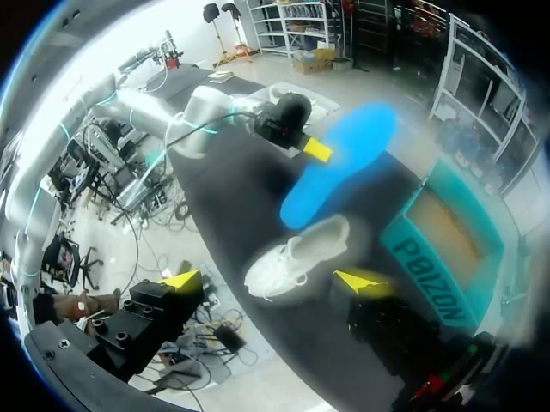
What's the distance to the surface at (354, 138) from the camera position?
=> 8.9 inches
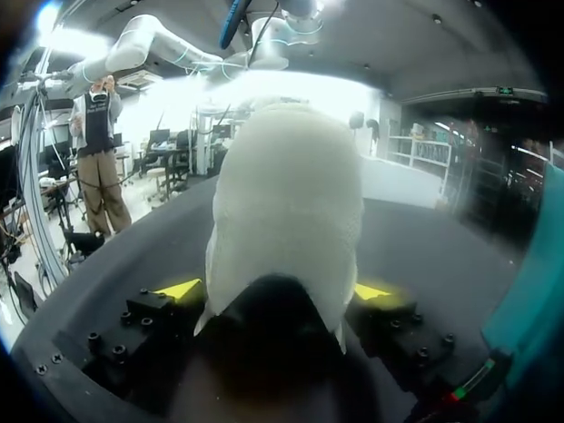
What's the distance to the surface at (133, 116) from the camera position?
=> 139.6 inches
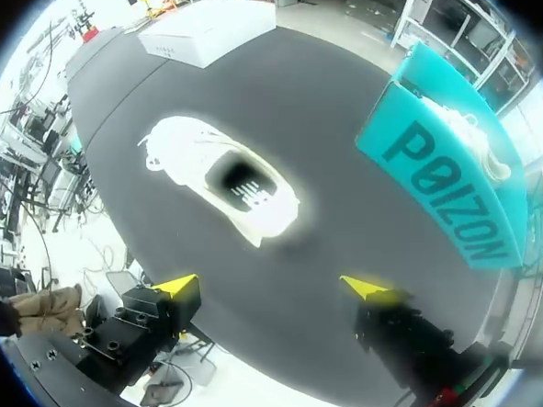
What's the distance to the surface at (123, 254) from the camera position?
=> 40.1 inches
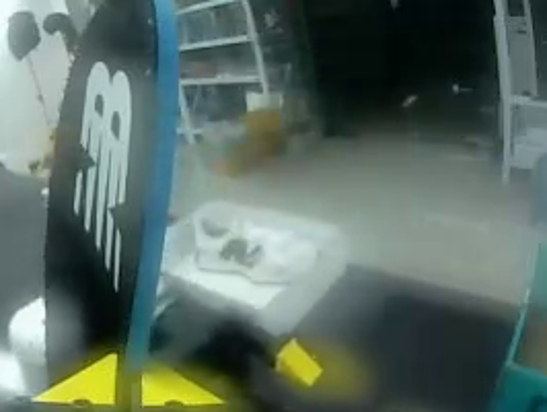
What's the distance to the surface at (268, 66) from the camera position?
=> 146.6 inches
